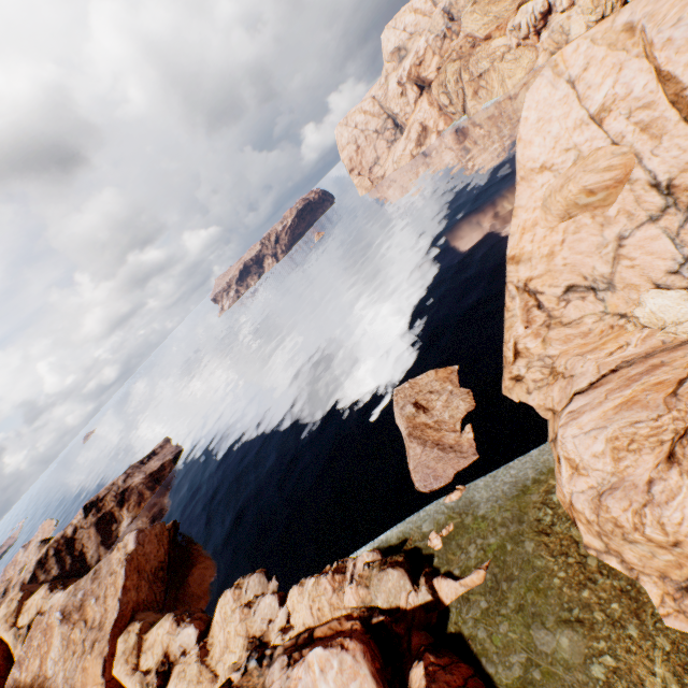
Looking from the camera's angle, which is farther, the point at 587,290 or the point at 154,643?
the point at 154,643

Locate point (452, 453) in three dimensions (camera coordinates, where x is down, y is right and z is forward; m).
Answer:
(9.79, 9.70, 30.88)

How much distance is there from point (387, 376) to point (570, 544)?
29163mm

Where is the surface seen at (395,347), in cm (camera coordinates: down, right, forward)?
(55, 748, 5038)

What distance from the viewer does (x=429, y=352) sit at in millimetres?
44031

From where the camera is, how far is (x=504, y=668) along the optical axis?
55.3 feet

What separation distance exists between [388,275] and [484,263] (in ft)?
79.2

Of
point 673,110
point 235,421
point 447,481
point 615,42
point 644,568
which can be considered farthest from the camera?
point 235,421

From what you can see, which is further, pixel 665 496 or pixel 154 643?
pixel 154 643

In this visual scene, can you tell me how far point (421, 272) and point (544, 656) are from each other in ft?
173

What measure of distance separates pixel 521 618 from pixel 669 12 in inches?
1189

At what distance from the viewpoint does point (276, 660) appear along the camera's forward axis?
20812 millimetres

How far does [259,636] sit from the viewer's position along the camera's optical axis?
96.4ft

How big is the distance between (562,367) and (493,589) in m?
16.0

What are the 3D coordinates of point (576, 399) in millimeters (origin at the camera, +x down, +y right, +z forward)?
(3596, 15117, 22344)

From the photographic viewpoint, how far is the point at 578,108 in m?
22.1

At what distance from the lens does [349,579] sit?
25703mm

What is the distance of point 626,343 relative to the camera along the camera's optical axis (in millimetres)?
22141

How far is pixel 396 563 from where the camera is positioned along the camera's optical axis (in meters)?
25.1

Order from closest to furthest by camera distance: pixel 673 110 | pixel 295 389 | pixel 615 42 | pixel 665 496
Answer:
pixel 665 496 < pixel 673 110 < pixel 615 42 < pixel 295 389

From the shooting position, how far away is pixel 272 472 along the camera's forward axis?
1992 inches

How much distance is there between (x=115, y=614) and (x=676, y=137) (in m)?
66.7

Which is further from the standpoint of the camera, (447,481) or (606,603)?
(447,481)
